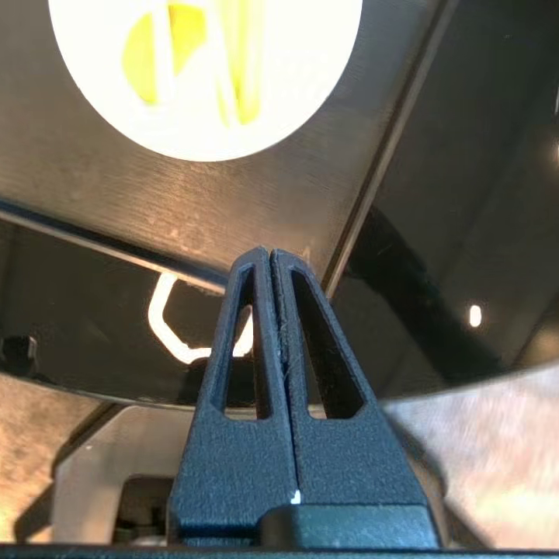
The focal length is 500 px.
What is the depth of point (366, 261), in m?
0.27
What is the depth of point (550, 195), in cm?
24.9
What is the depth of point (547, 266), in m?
0.26
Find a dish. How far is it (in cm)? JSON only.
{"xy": [204, 74], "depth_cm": 23.8}
